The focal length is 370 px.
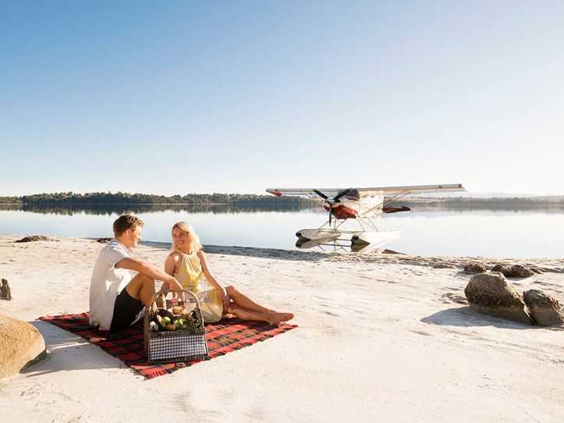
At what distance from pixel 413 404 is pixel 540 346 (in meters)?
2.10

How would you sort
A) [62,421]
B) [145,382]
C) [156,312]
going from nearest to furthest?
[62,421], [145,382], [156,312]

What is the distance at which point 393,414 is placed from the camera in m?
2.39

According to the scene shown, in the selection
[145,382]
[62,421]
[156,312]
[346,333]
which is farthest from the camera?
[346,333]

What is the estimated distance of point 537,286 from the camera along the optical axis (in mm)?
7099

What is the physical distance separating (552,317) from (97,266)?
5217mm

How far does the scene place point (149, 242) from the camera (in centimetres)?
1516

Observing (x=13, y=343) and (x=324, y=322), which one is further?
(x=324, y=322)

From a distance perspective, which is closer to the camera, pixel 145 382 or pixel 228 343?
pixel 145 382

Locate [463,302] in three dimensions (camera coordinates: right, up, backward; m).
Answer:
(2.73, -1.37, -5.74)

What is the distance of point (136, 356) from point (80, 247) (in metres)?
10.3

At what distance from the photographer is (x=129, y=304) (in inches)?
140

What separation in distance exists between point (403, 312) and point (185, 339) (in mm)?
3139

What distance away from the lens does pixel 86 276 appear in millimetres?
6841

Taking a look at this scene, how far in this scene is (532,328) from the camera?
15.0 feet

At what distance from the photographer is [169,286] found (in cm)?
334

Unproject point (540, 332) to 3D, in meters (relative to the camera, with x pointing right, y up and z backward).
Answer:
(2.89, -1.36, -4.32)

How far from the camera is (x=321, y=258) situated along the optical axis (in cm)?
1127

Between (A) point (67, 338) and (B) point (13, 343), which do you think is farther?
(A) point (67, 338)

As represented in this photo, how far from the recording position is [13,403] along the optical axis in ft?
7.33

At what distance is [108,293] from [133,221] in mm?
741

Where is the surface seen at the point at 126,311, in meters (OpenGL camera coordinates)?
(-1.52, -0.97, -3.54)

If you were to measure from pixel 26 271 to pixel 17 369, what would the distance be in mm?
5366
